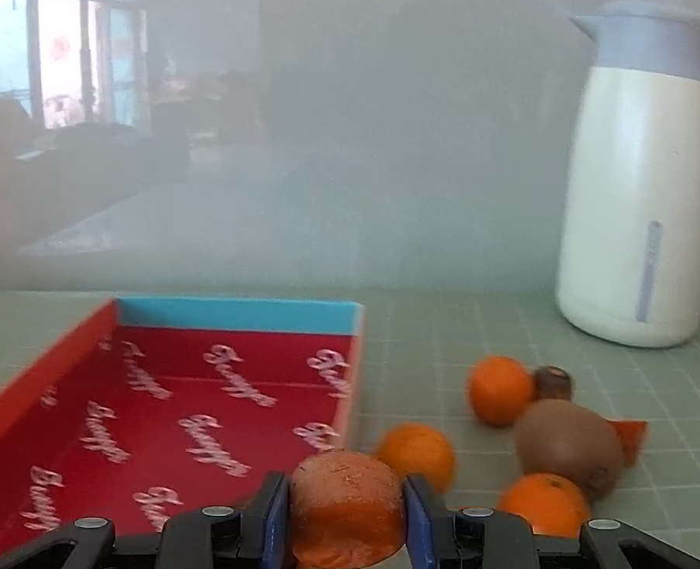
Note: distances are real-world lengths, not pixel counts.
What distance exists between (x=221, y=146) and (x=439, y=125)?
0.663 feet

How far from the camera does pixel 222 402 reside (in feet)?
1.110

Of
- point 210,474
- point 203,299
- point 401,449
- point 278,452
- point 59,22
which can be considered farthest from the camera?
point 59,22

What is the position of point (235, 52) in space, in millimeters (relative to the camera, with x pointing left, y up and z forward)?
(104, 217, 501)

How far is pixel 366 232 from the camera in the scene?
538 mm

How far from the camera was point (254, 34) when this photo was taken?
0.493 meters

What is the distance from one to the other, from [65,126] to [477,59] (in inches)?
16.20

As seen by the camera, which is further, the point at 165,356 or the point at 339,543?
the point at 165,356

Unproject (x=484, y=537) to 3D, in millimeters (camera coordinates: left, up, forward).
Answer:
(-24, -43, 92)

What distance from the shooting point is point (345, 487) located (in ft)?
0.407

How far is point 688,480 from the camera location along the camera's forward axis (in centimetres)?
25.6

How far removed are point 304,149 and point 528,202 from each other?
0.210m

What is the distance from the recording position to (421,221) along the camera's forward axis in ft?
1.736

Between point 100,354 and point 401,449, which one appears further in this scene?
point 100,354

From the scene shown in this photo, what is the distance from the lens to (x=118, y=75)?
1.697 feet

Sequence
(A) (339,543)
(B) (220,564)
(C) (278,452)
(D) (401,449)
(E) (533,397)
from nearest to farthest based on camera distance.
1. (B) (220,564)
2. (A) (339,543)
3. (D) (401,449)
4. (C) (278,452)
5. (E) (533,397)

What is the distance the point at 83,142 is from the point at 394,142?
31.3 centimetres

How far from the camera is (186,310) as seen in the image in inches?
13.94

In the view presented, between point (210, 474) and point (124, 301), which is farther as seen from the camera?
point (124, 301)

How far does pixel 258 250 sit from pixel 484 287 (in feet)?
0.717

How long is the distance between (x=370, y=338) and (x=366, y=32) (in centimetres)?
27.2

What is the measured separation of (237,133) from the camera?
0.524 meters

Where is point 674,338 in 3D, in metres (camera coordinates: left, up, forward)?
(-0.249, -0.036, 0.395)
